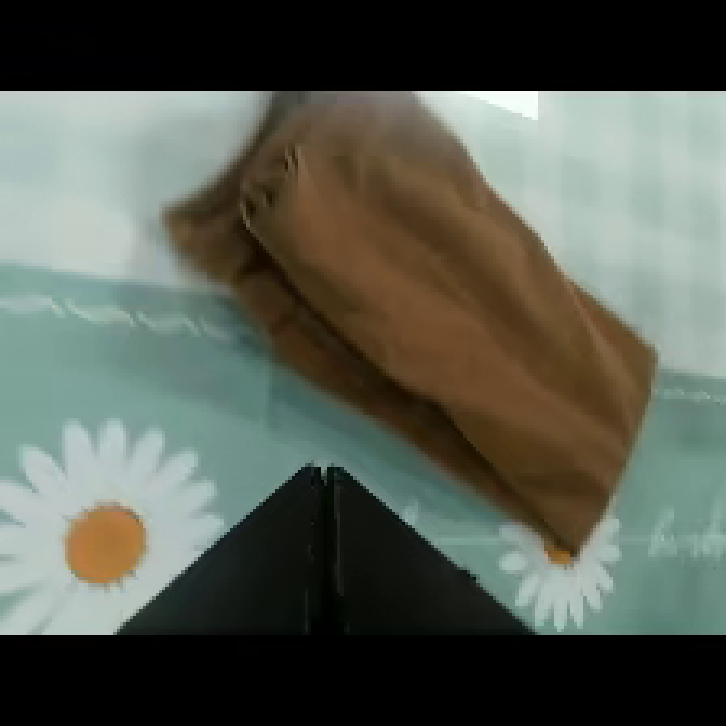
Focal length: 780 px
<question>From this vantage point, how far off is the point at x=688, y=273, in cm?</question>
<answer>Around 65.0 cm.</answer>
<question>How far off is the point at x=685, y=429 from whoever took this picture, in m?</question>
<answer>Its depth is about 0.626 m.</answer>
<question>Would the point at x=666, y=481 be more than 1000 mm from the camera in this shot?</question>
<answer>No.</answer>
